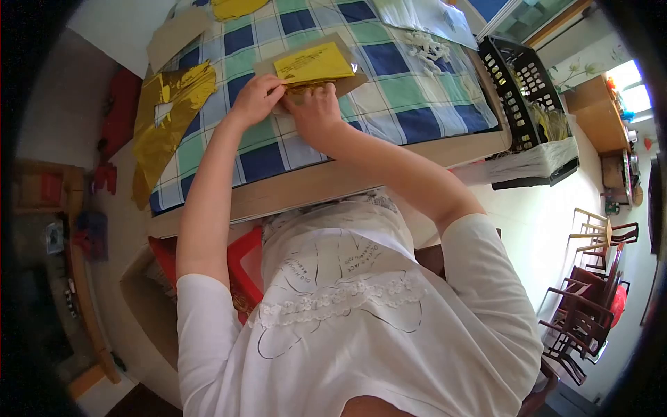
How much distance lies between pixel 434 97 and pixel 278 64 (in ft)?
1.052

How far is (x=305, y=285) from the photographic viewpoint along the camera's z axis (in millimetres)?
272

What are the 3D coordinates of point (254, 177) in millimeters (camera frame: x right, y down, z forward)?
(-146, -51, 349)

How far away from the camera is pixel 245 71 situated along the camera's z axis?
34.4cm

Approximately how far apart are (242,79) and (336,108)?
0.233m

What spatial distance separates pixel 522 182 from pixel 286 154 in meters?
0.636

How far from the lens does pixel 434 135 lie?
0.360 meters

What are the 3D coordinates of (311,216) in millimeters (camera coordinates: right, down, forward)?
(-59, 22, 463)

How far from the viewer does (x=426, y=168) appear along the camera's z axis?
9.84 inches

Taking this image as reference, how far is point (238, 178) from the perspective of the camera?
0.345 m

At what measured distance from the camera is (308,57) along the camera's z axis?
0.338 metres

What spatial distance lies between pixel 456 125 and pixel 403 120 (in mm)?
114

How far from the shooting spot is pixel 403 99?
0.358 m

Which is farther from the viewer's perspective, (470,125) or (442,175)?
(470,125)

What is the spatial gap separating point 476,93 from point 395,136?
0.280 m

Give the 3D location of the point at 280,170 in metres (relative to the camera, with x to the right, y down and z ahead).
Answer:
(-0.100, -0.062, 0.350)

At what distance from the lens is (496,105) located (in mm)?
379

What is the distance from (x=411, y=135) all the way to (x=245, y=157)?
0.300m

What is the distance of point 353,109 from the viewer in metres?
0.357
